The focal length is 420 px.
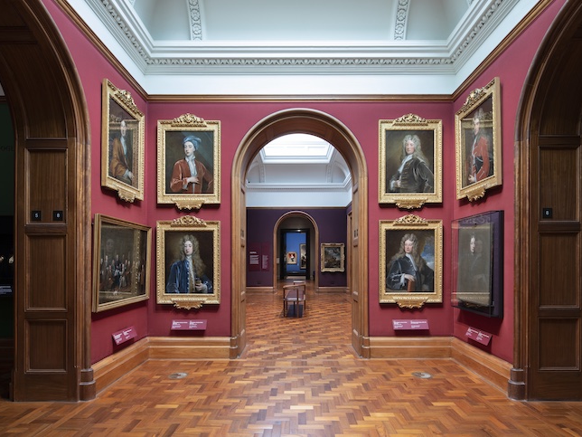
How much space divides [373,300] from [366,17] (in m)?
5.13

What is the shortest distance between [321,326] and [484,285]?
551 centimetres

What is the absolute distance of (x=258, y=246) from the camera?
21.0 metres

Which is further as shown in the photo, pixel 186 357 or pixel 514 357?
pixel 186 357

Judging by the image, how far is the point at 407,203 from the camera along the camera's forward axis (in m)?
7.65

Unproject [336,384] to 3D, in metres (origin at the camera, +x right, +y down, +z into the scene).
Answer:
(0.65, 2.36, 6.00)

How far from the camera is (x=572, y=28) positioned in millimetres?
4569

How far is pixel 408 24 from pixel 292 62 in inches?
87.8

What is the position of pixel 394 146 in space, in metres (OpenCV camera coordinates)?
(1.91, -1.34, 7.73)

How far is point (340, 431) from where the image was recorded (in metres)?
4.43

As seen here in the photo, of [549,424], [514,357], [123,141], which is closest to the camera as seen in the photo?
[549,424]

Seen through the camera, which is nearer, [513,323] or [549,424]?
[549,424]

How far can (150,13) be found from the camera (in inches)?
295

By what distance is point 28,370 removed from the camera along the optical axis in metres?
5.39

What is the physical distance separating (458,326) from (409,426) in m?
3.24

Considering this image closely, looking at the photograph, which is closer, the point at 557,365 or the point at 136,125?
the point at 557,365

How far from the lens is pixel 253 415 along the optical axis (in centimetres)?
488

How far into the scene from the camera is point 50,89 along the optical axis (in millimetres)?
5274

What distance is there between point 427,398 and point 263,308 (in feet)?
30.6

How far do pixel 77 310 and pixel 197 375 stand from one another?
2.10 meters

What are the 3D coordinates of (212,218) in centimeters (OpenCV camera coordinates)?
(-143, 0, 779)

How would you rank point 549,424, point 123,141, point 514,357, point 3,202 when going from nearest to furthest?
point 549,424
point 514,357
point 123,141
point 3,202

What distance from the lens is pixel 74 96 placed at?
5.38 meters
